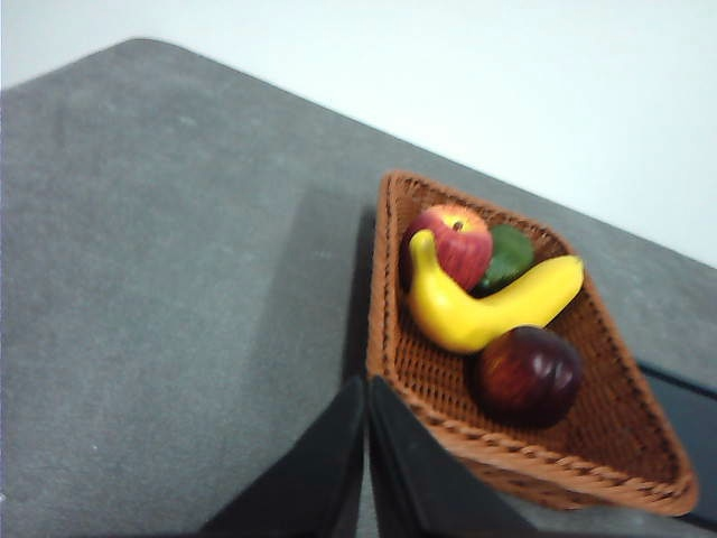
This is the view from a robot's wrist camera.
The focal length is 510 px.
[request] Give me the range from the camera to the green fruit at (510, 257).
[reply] 41.7 centimeters.
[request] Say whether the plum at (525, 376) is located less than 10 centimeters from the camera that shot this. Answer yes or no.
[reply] No.
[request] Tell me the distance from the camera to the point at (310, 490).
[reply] 7.6 centimeters.
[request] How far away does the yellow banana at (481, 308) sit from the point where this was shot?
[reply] 34.4 centimeters.
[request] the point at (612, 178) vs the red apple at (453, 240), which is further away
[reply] The point at (612, 178).
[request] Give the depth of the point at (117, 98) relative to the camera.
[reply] 49.5 centimeters.
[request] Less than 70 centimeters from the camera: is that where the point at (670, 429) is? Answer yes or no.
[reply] Yes.
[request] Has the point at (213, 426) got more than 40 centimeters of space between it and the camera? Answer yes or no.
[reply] No.
